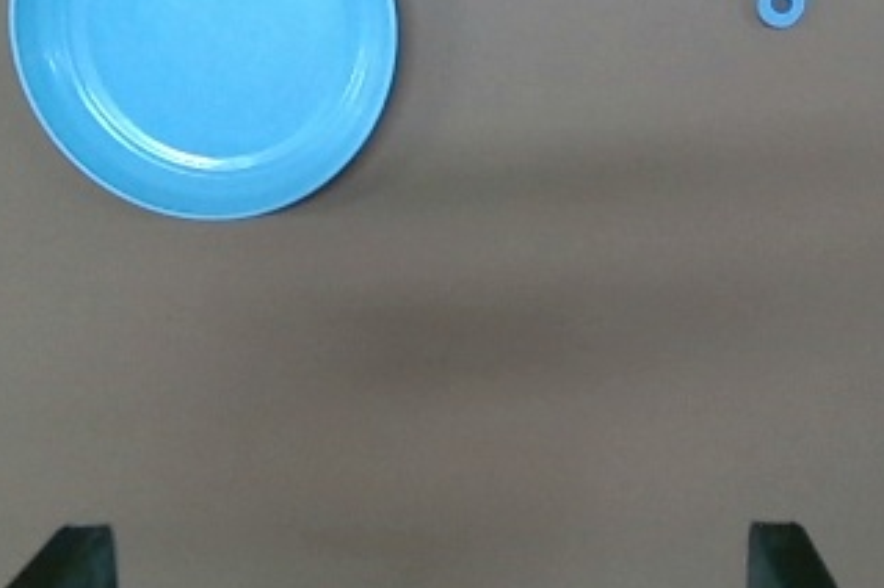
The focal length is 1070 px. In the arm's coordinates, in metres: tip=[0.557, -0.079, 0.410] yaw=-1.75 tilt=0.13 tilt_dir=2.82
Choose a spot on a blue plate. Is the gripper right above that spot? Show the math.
Blue plate: pixel (203, 4)
Spot straight below the gripper: (498, 93)
Gap right in the picture ≈ -0.153 m
Gap up in the picture ≈ 0.050 m
Picture right, in the arm's axes = (cos(yaw), sin(yaw)) = (cos(-1.75), sin(-1.75)) = (-0.178, -0.984)
Picture up, in the arm's axes = (-sin(yaw), cos(yaw)) = (0.984, -0.178)
Move = gap right * picture right + gap up * picture up = -0.153 * (-0.178, -0.984) + 0.050 * (0.984, -0.178) = (0.076, 0.142) m
New position = tip + move = (0.557, -0.079) + (0.076, 0.142) = (0.633, 0.063) m
Length of the move = sqrt(0.076^2 + 0.142^2) = 0.161 m
Lined up (within 0.02 m)? 0.161 >= 0.02, so no
